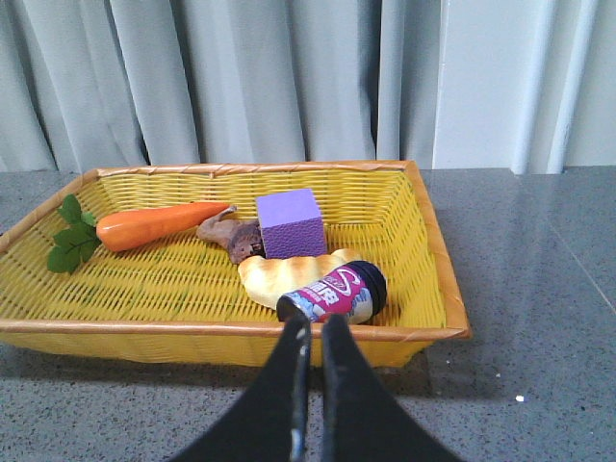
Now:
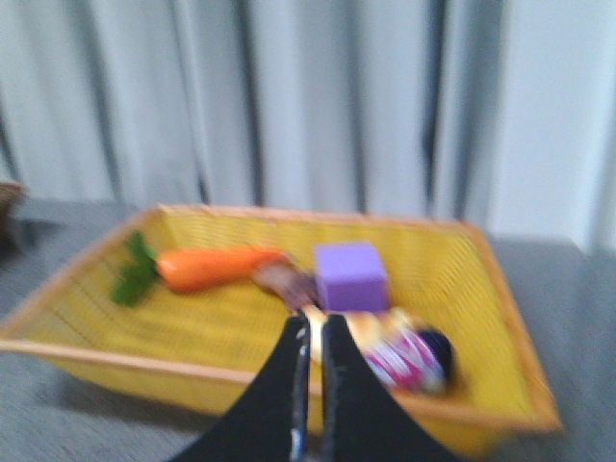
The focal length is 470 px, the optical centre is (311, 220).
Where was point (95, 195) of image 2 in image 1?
[30, 165]
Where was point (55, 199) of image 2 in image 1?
out of view
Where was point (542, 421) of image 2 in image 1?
[457, 333]
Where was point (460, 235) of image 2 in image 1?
[396, 172]
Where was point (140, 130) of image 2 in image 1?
[66, 92]
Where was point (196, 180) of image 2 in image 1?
[134, 141]
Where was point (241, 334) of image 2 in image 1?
[185, 288]
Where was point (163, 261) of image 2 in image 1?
[100, 225]
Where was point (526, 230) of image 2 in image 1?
[466, 164]
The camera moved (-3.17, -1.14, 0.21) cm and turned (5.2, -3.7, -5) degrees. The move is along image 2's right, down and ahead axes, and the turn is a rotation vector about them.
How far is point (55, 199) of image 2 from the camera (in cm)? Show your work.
In image 1: out of view, so can't triangulate
Depth: about 80.0 cm
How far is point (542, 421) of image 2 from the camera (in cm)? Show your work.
In image 1: (457, 333)
Lens distortion: small
Corrected for the turn = (457, 333) rotated by (-5.2, 3.7, 5) degrees = (483, 397)
Disparity in x = 483 - 542 = -59 px
Pixels from centre = 483 - 311 = 172 px
Depth = (focal length * move right - pixels from centre * move ahead) / disparity = (470 * (-3.17) - 172 * 0.21) / (-59) = (-1489.9 - 36.12) / (-59) = -1526.02 / (-59) = 25.9 cm
